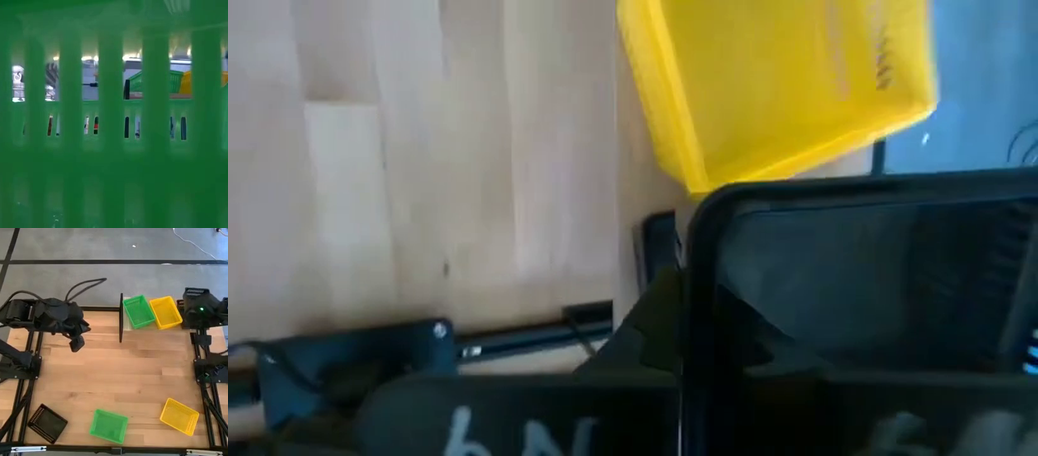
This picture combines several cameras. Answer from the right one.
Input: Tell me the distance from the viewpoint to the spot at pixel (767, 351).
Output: 6.6cm
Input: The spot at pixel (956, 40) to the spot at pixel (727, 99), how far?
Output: 167.4cm
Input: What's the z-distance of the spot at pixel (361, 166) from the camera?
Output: 29.9cm
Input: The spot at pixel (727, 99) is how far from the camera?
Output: 34.0cm
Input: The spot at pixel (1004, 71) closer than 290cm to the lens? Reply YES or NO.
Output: YES
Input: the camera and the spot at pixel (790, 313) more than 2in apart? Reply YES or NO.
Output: YES
